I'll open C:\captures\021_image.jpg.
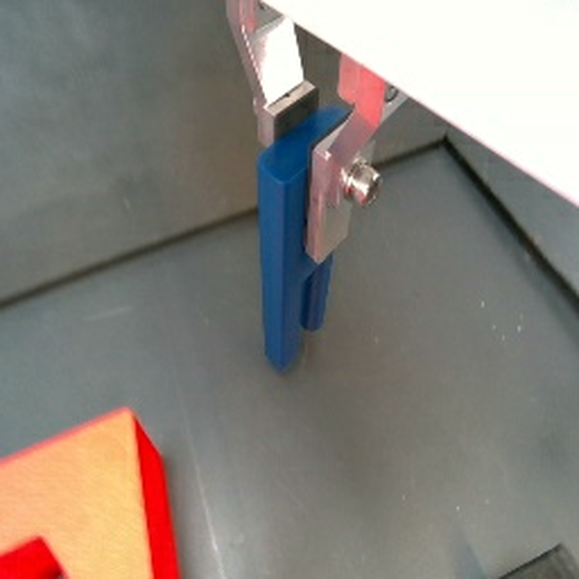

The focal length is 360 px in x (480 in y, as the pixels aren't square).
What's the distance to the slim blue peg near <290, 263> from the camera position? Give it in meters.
0.147 m.

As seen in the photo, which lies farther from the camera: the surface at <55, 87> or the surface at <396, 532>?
The surface at <55, 87>.

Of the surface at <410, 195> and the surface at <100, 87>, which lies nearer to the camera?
The surface at <100, 87>.

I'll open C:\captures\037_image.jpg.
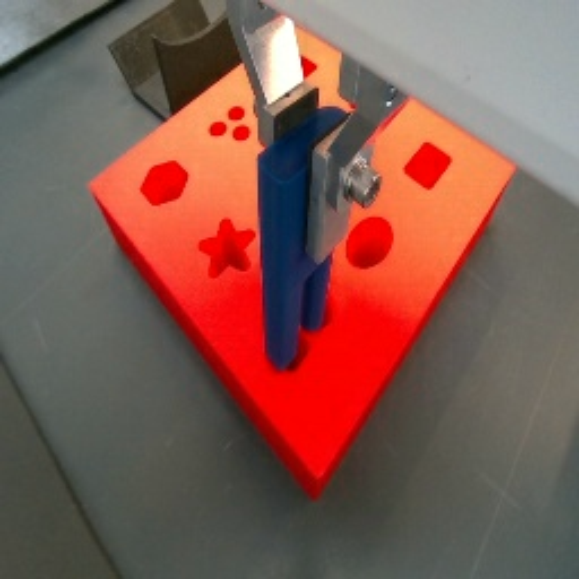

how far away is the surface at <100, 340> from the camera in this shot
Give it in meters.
0.265 m.

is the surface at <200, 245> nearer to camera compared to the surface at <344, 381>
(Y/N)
N.

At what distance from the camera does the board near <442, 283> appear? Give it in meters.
0.220 m.

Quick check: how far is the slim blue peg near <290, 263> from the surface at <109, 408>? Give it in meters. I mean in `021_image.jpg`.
0.124 m.

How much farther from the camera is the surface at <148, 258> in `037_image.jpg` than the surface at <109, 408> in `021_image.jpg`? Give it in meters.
0.038 m.

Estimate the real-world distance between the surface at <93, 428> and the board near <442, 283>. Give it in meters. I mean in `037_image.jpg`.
0.239 m.

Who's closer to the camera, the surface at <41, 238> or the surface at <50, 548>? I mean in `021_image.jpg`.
The surface at <50, 548>.

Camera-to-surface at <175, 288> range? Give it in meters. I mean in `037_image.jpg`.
0.223 m.

